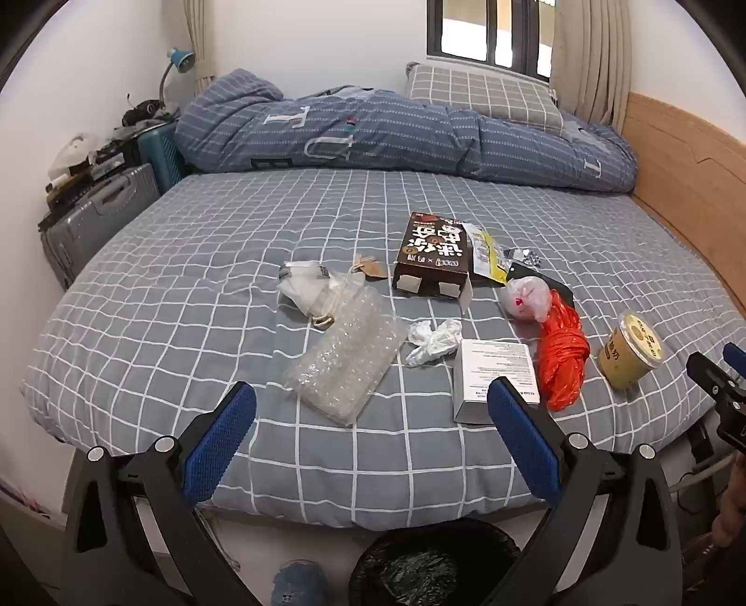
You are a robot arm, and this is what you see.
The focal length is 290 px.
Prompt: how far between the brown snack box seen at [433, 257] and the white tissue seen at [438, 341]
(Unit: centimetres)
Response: About 12.6 centimetres apart.

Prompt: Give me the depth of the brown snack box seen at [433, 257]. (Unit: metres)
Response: Close to 0.358 metres.

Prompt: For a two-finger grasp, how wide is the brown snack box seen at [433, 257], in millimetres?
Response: About 93 millimetres, judging by the image.

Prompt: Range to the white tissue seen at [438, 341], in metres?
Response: It's 0.280 metres away.

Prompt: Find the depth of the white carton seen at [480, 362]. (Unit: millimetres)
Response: About 240 millimetres from the camera.

